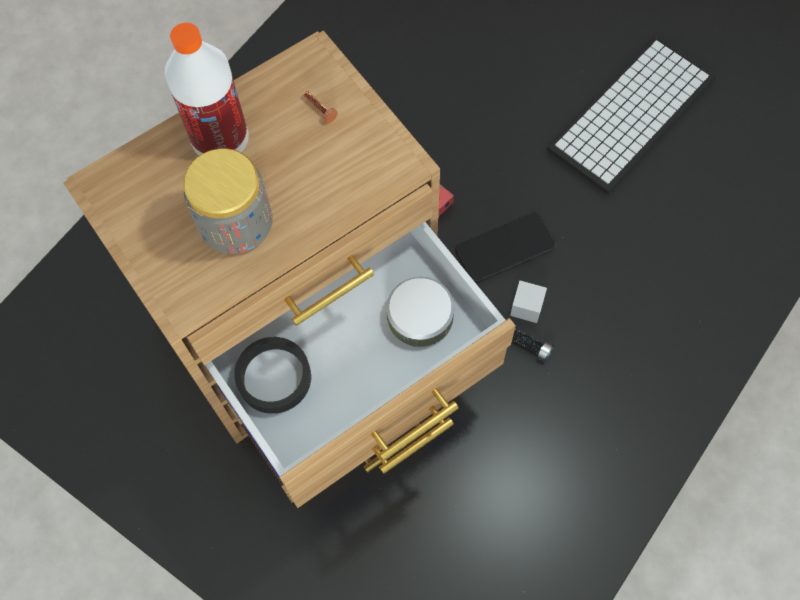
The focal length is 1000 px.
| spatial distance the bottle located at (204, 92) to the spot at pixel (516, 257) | 0.69 m. |
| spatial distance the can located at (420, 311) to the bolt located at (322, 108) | 0.27 m. |
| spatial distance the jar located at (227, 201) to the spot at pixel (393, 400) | 0.30 m. |
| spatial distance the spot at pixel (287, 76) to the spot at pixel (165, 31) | 1.75 m. |
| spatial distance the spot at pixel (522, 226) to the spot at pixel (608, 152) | 0.20 m. |
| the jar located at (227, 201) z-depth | 1.04 m. |
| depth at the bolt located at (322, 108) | 1.19 m. |
